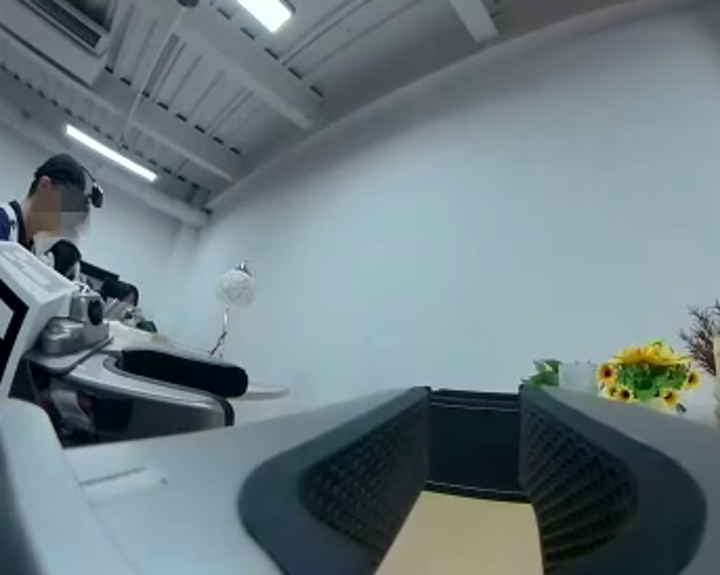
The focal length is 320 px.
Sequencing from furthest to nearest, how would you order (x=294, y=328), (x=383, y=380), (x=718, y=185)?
(x=294, y=328) > (x=383, y=380) > (x=718, y=185)

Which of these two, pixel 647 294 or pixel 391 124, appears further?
pixel 391 124

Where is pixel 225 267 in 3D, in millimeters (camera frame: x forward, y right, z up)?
(3595, -1466, 188)

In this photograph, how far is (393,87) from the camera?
1982mm

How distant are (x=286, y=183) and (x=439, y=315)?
7.318ft

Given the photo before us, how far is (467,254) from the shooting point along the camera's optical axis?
1.34 meters

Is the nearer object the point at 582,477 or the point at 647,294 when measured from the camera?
the point at 582,477

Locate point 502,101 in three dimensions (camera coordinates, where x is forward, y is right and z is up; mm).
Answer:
(1362, 695, 986)

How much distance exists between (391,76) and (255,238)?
194.5 centimetres

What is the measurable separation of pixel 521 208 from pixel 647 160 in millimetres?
562

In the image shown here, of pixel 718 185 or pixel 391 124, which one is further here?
pixel 391 124

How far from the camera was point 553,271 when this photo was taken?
1.02 m

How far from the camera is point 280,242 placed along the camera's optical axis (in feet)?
8.92

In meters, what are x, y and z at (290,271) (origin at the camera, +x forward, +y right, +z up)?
(2.449, -0.510, 0.110)

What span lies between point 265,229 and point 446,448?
298.9 centimetres

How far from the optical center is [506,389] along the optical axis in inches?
42.29

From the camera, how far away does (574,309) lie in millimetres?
934

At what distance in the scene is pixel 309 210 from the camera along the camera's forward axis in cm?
250.9

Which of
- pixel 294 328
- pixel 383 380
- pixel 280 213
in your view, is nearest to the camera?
pixel 383 380

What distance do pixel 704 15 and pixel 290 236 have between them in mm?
3059

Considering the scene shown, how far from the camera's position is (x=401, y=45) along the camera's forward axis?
1.95m

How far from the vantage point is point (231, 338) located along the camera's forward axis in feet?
9.65

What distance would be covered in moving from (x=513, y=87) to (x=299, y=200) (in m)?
1.90
